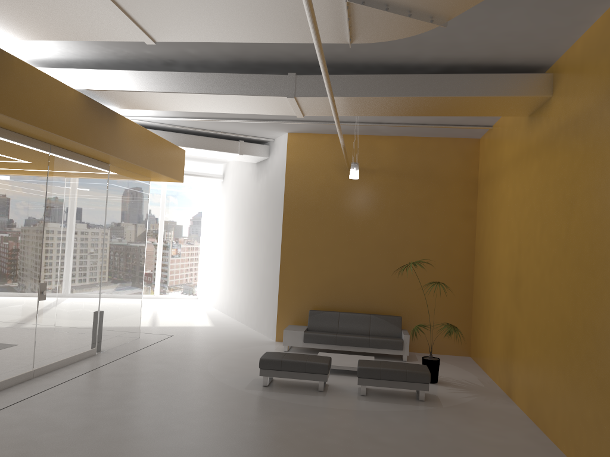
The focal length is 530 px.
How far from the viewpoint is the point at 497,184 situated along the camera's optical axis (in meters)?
9.21

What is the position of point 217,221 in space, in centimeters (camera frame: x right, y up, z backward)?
(-280, 24, -1681)

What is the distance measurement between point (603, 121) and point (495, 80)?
1.87m

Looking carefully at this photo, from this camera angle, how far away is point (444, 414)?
677 cm

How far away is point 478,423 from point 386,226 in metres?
5.26

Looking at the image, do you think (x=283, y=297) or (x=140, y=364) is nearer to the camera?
(x=140, y=364)

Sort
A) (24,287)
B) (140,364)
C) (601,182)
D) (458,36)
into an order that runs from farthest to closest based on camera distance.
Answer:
(140,364)
(24,287)
(458,36)
(601,182)

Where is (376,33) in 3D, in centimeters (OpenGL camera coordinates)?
(68, 186, -503)

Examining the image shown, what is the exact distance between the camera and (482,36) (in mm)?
5905

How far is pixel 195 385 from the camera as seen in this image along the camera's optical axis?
7467mm

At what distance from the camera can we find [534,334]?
6790 mm

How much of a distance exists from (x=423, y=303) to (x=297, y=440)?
5.98 metres

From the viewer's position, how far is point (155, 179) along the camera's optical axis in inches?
436

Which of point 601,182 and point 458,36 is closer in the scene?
point 601,182

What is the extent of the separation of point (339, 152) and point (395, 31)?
6.33 meters

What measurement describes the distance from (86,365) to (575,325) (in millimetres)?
6923

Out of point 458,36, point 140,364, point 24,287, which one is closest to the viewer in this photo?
point 458,36

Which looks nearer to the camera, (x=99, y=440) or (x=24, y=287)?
(x=99, y=440)

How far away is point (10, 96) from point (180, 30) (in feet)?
7.23

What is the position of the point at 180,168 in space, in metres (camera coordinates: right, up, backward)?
(-2.63, 1.27, -11.19)

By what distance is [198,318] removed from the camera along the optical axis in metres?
14.0

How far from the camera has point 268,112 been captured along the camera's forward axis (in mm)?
7903

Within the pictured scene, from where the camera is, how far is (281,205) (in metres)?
11.5
